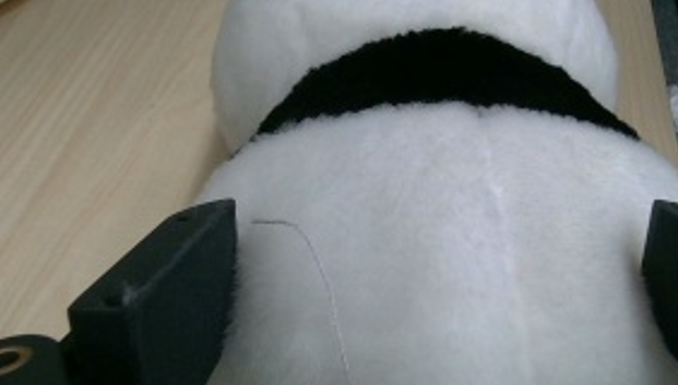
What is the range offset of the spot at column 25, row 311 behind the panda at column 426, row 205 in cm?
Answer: 12.6
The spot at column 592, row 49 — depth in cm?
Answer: 14.7
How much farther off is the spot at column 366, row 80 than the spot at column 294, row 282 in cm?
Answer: 2.2
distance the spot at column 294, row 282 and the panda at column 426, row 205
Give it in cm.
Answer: 2.4
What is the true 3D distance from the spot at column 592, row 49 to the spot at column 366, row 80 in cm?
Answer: 8.4
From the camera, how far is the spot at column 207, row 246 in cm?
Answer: 8.1
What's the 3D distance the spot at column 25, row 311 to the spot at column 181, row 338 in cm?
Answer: 16.6
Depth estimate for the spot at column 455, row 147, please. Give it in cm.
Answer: 8.6
